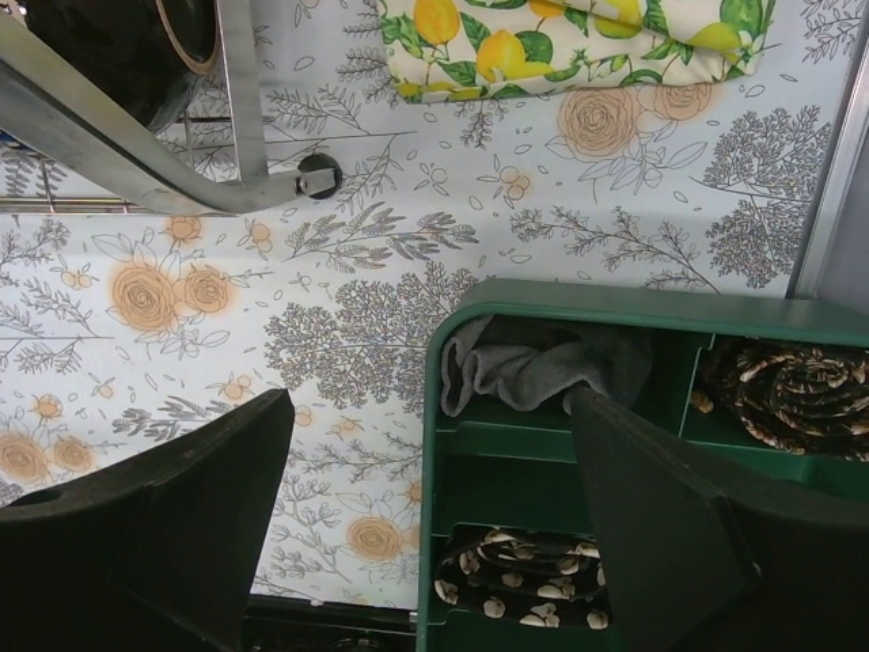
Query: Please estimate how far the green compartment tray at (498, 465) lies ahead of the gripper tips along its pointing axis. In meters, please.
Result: Roughly 0.067m ahead of the tips.
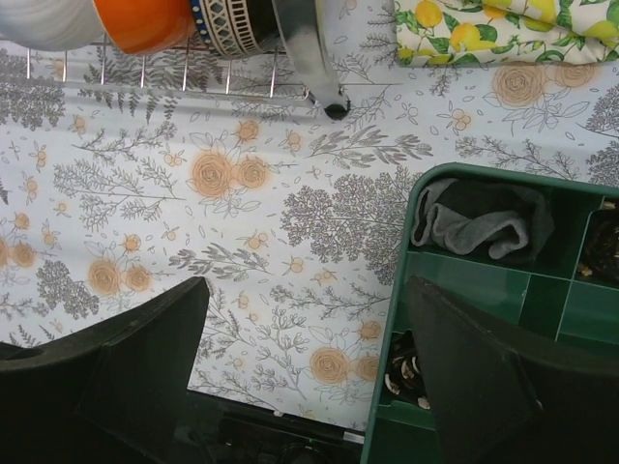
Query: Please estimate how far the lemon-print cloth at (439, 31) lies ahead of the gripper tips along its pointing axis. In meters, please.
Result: Roughly 0.223m ahead of the tips.
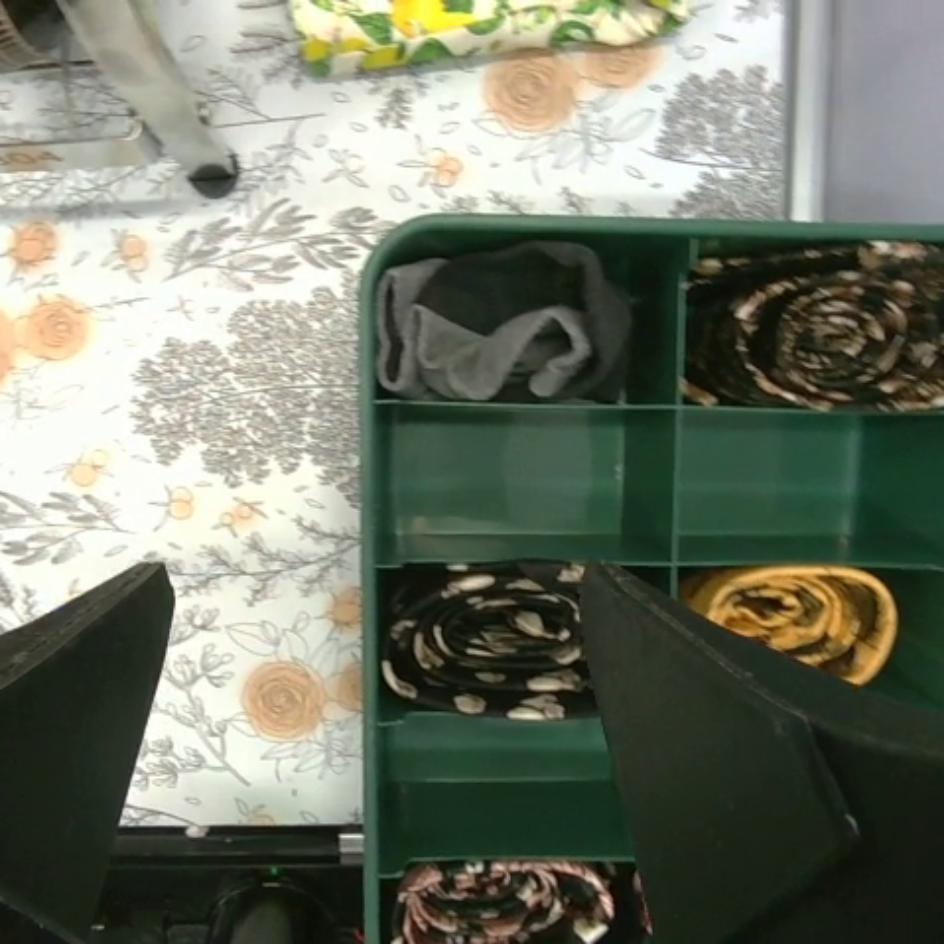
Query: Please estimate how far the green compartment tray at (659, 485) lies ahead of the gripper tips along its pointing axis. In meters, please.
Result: Roughly 0.114m ahead of the tips.
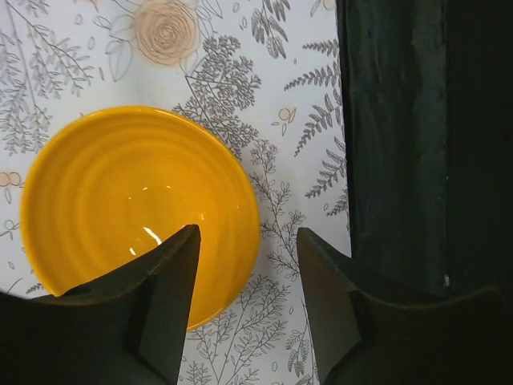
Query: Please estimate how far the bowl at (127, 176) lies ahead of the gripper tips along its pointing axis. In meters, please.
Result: Roughly 0.052m ahead of the tips.
